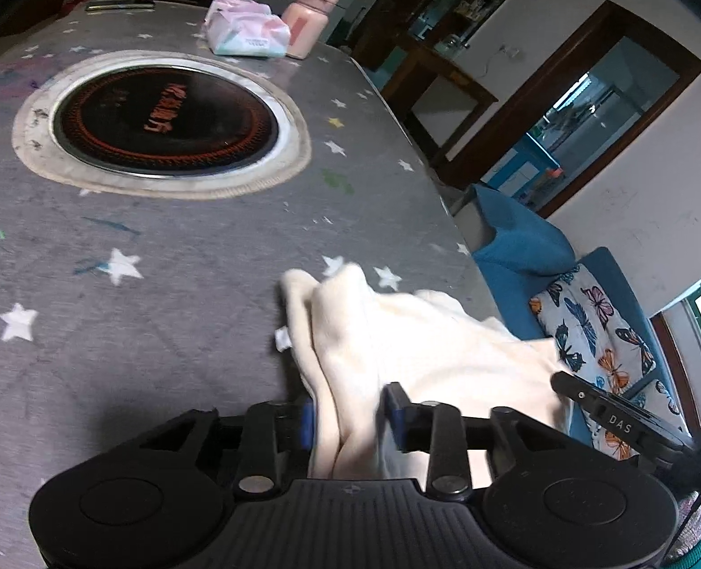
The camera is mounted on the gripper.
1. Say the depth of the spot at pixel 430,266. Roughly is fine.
12in
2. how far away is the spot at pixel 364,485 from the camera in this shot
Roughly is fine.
2in
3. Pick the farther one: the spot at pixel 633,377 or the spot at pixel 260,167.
the spot at pixel 633,377
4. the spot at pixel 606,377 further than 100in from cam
no
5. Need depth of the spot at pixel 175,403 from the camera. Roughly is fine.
5in
